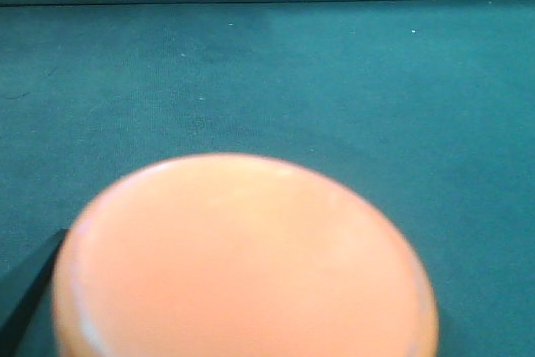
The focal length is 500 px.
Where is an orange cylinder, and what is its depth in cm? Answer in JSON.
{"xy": [215, 266], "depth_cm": 8.7}
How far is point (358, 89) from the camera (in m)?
0.731
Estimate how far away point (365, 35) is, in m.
0.849
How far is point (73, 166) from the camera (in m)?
0.591
